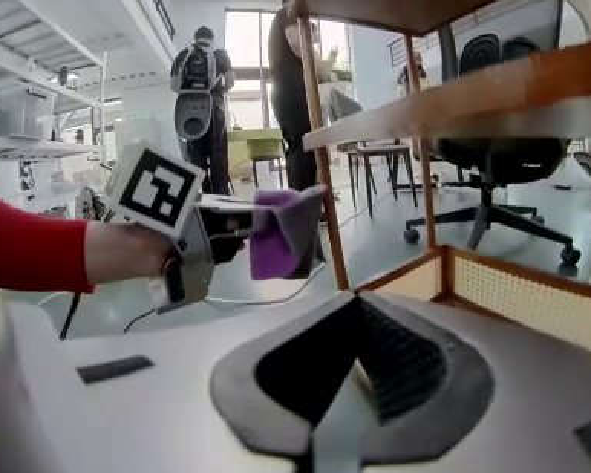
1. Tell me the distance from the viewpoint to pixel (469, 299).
Looks like 42.9 centimetres.
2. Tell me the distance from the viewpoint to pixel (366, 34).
Looks like 421.4 centimetres.
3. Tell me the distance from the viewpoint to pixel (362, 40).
Looks like 428.2 centimetres.
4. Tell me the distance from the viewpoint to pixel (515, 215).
Looks like 58.7 centimetres.
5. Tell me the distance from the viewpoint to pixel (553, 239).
Looks like 46.1 centimetres.
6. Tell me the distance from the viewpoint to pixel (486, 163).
Looks like 45.6 centimetres.
